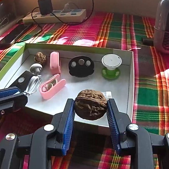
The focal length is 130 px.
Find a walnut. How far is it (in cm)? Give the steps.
Pixel: (90, 104)
Edge pixels: (88, 120), (92, 89)
Apparent size = √((92 − 88)² + (120 − 89)²) = 31 px
Actual size ≈ 2.8 cm
Depth = focal length × actual size ÷ apparent size = 130 × 2.8 ÷ 31 = 11.7 cm
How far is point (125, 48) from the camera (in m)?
0.294
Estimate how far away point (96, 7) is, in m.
0.487
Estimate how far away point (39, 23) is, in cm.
45.2
